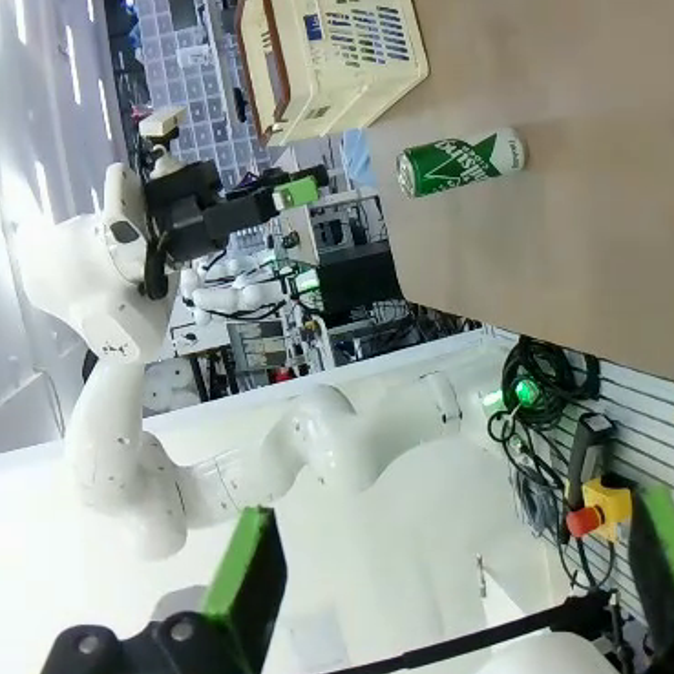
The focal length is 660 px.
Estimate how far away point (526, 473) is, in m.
1.11
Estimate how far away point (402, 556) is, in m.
2.15
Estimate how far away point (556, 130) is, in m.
0.60
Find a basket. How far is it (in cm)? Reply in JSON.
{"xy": [329, 37], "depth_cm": 80.5}
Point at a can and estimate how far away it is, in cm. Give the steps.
Location: (431, 168)
Opposite edges: (398, 176), (524, 145)
Apparent size = sqrt((524 - 398)^2 + (176 - 145)^2) = 130 px
Actual size: about 13.7 cm
Distance from the camera = focal length * actual size / apparent size = 660 * 13.7 / 130 = 69.6 cm
